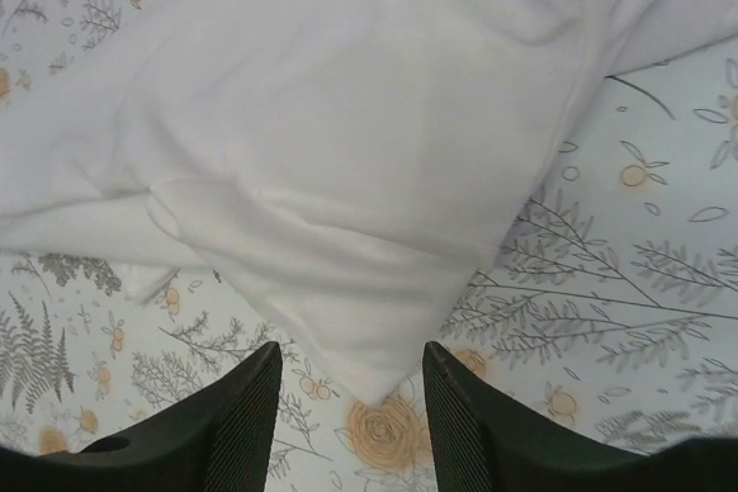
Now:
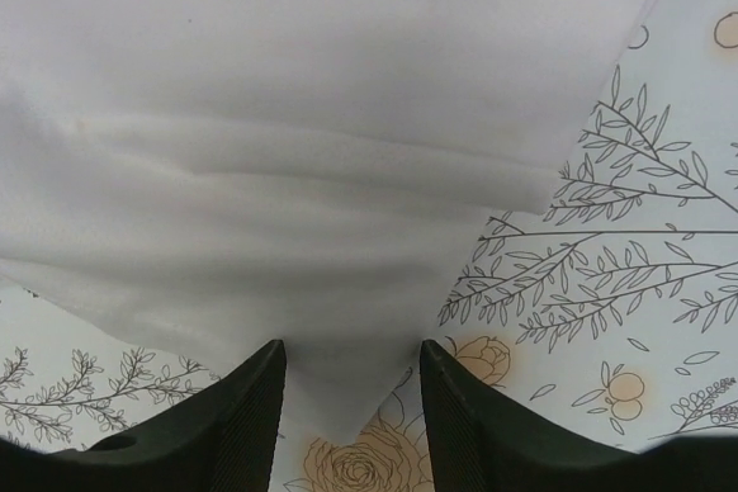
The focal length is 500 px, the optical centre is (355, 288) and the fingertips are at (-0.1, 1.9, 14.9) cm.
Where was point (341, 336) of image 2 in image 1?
[380, 335]
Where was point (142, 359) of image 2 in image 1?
[267, 329]
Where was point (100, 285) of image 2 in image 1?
[253, 276]
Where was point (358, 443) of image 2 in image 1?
[383, 409]
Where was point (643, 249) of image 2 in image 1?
[575, 307]
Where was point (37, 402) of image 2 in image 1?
[206, 346]
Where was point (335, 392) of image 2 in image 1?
[373, 371]
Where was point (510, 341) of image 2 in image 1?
[485, 356]
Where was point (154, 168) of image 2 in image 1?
[291, 220]
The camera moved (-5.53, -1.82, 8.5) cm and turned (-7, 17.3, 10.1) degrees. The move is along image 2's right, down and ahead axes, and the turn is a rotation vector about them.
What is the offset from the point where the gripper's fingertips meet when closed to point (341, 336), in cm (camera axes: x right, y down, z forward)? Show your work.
Match in image 1: (380, 335)
Lens distortion: small
Without the rotation = (380, 335) rotated by (7, -17.3, -10.1) degrees = (230, 282)
Disparity in x = 230 - 341 = -111 px
Pixels from centre = 230 - 355 = -125 px
Depth = (focal length × move right - pixels from centre × move ahead) / disparity = (500 × (-5.53) - (-125) × 8.5) / (-111) = (-2765 - (-1062.5)) / (-111) = -1702.5 / (-111) = 15.3 cm
Right of the camera = (x - centre x) × depth / focal length = (341 - 355) × 15.3 / 500 = -0.4 cm
Down from the camera = (y - centre y) × depth / focal length = (336 - 288) × 15.3 / 500 = 1.5 cm
From the fingertips = (right, down, depth) - fingertips = (-0.4, 1.5, 15.3) - (-0.1, 1.9, 14.9) = (-0.3, -0.4, 0.4) cm
Between the fingers? maybe
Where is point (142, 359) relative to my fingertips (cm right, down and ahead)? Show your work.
Match in image 1: (267, 329)
Lens distortion: small
Without the rotation = (267, 329) rotated by (7, -17.3, -10.1) degrees = (103, 299)
Disparity in y = 299 - 359 = -60 px
Pixels from centre = 299 - 288 = 11 px
Depth = (focal length × move down - pixels from centre × move ahead) / disparity = (500 × (-1.82) - 11 × 8.5) / (-60) = (-910 - 93.5) / (-60) = -1003.5 / (-60) = 16.7 cm
Right of the camera = (x - centre x) × depth / focal length = (142 - 355) × 16.7 / 500 = -7.1 cm
Down from the camera = (y - centre y) × depth / focal length = (359 - 288) × 16.7 / 500 = 2.4 cm
From the fingertips = (right, down, depth) - fingertips = (-7.1, 2.4, 16.7) - (-0.1, 1.9, 14.9) = (-7.0, 0.5, 1.8) cm
Between the fingers? no
